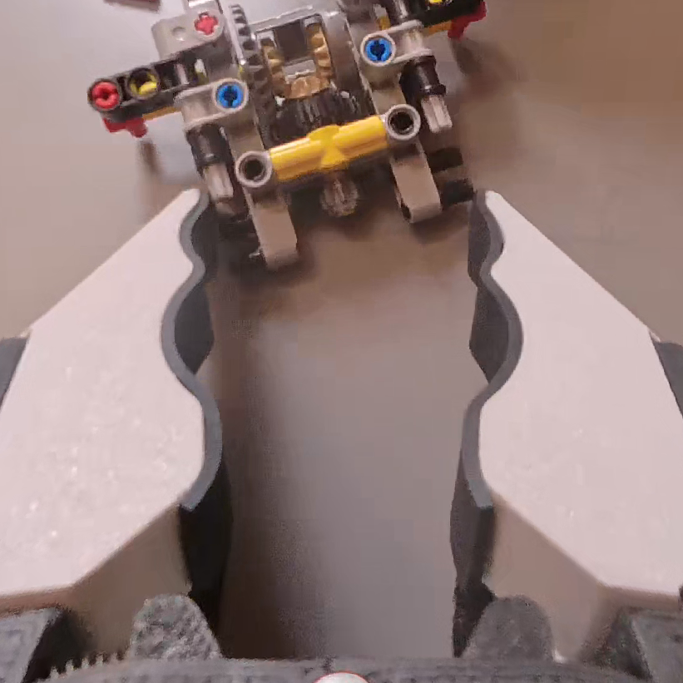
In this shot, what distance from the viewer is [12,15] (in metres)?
0.165

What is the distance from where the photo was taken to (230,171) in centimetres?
13.9

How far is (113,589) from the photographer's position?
0.222ft

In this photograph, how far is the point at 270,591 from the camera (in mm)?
142

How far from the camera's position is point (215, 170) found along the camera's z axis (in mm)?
136

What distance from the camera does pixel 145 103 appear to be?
135 mm

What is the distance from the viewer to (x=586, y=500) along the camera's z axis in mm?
74

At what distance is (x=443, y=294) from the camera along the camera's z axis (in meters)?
0.150
